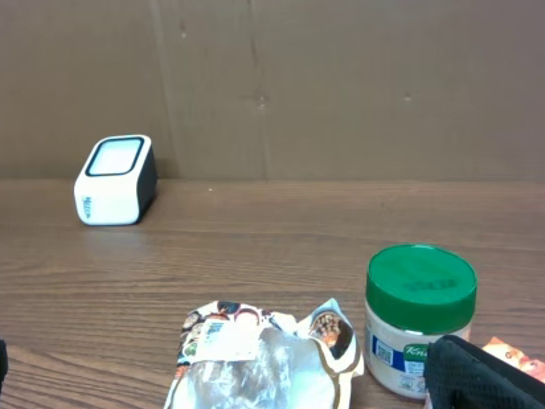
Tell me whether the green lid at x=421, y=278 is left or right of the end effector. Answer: right
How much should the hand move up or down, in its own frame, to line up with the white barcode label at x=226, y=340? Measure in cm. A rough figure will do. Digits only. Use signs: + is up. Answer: -15
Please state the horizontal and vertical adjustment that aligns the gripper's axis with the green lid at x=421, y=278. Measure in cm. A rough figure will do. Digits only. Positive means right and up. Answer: 12, -9
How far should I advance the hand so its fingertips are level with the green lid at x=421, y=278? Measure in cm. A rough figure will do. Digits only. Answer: 15
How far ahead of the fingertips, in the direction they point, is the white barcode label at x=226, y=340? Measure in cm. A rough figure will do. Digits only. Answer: 17
